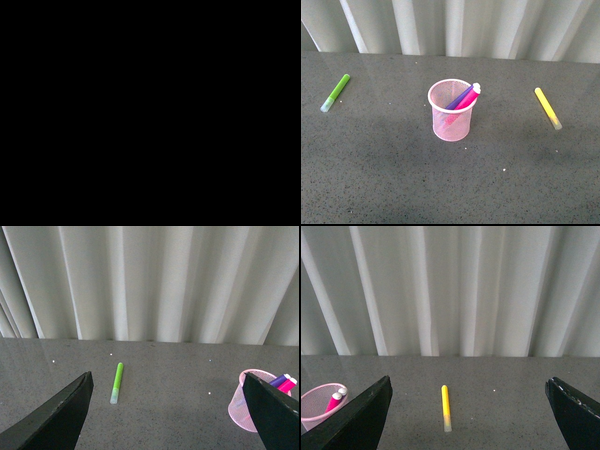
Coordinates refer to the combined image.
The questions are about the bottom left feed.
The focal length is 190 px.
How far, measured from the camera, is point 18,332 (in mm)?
649

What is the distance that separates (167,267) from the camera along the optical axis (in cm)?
53.3

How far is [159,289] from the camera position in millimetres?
580

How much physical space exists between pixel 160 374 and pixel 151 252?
340 millimetres

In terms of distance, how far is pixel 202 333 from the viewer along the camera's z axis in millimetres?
669

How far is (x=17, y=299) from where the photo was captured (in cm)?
57.3

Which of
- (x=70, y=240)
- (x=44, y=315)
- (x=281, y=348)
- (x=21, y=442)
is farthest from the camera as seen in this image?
(x=281, y=348)

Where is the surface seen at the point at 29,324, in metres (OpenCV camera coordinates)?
(-0.411, -0.054, 0.636)

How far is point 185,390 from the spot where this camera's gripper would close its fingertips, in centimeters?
39.7

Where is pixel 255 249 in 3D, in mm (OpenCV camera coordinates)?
(297, -254, 516)

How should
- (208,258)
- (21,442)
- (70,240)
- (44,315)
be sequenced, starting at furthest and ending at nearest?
(44,315) → (208,258) → (70,240) → (21,442)

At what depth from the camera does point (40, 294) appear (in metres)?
0.565

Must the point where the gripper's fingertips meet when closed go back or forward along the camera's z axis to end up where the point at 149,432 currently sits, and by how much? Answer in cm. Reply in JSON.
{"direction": "forward", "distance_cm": 27.1}

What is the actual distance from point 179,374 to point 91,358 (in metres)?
0.266

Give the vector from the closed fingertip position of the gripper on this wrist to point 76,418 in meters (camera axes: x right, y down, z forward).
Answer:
(-0.041, 0.013, -0.019)

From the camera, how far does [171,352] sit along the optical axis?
61.4cm

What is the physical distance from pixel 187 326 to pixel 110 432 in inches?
16.98

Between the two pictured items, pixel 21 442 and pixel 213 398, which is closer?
pixel 21 442

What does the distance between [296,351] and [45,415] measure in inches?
32.12

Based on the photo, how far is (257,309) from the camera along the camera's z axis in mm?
605

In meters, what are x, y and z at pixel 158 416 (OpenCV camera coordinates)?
(0.019, 0.166, 0.407)

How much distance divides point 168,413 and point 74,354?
34.3cm

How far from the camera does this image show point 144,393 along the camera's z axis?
1.505 feet

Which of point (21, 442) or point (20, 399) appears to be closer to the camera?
point (21, 442)

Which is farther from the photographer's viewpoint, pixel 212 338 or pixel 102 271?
pixel 212 338

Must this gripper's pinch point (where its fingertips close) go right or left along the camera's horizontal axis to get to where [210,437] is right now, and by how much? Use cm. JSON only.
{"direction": "right", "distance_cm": 11.4}

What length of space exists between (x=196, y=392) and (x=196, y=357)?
14.8 cm
